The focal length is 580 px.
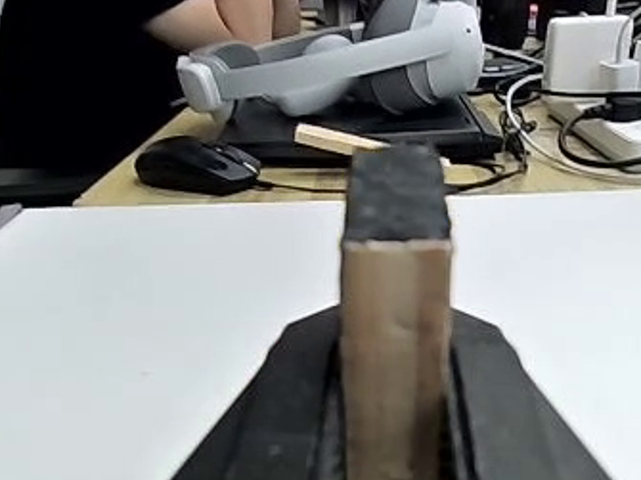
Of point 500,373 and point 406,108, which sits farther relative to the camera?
point 406,108

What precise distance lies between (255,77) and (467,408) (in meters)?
0.506

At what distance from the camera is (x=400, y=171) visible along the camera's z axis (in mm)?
79

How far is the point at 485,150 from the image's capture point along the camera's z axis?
50.9cm

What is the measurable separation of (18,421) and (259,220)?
0.193 metres

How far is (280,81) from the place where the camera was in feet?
1.756

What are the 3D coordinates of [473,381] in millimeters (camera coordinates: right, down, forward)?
(19, 17, 68)

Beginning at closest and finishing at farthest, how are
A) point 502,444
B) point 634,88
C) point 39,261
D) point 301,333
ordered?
point 502,444
point 301,333
point 39,261
point 634,88

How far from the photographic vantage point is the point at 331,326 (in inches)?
3.25

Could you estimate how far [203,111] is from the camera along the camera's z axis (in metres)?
0.569

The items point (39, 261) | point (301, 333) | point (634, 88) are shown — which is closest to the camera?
point (301, 333)

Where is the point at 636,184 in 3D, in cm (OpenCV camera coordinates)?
(24.9, -4.5, 43.7)

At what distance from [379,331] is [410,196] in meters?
0.018

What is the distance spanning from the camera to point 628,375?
223mm

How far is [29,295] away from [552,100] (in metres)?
0.494

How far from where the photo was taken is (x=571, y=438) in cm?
5.9

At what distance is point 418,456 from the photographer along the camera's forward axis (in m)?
0.070

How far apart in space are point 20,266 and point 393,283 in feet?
1.146

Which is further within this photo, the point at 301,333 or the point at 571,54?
the point at 571,54

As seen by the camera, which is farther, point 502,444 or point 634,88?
point 634,88

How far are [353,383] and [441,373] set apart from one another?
1.1 cm

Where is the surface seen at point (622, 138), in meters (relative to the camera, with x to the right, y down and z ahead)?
(0.252, -0.085, 0.468)

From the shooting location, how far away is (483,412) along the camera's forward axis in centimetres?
6.2
